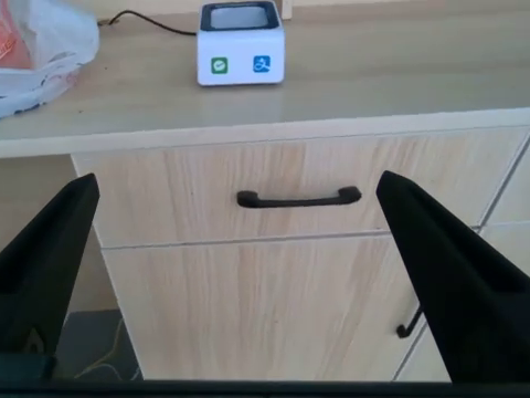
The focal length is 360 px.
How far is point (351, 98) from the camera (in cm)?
38.2
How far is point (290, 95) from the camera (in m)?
0.394
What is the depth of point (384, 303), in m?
0.571
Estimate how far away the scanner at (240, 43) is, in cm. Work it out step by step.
Actual size ≈ 9.5 cm
Endpoints: (197, 44), (285, 42)
Size in pixels = √((285 − 197)² + (44 − 42)²) = 88 px
Distance = focal length × actual size ÷ size in pixels = 360 × 9.5 ÷ 88 = 38.9 cm
